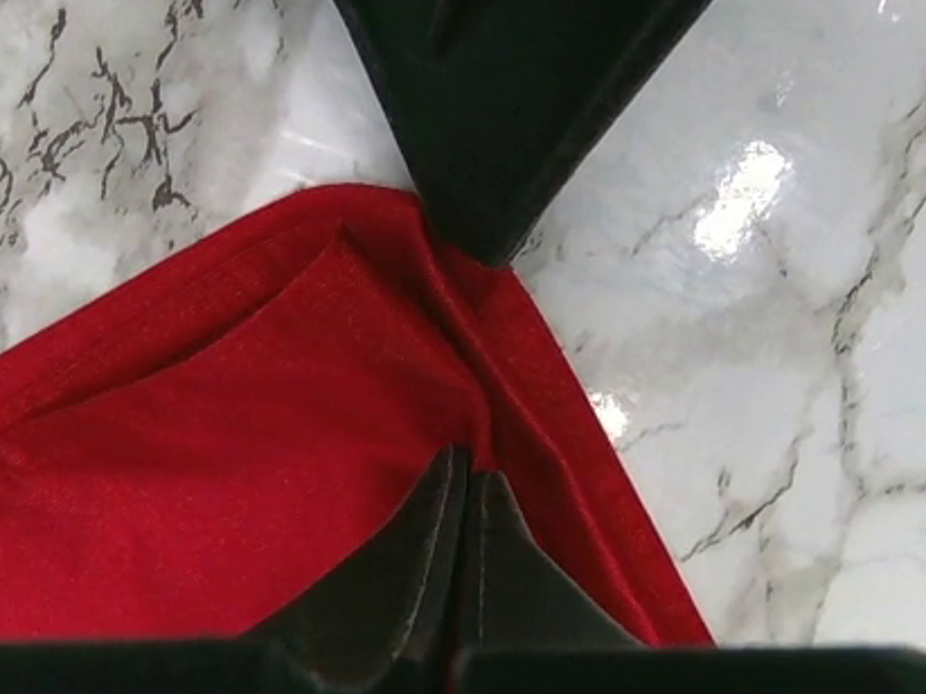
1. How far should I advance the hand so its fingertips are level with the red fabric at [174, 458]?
0.6 cm.
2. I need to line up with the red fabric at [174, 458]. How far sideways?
5.2 cm to the left.
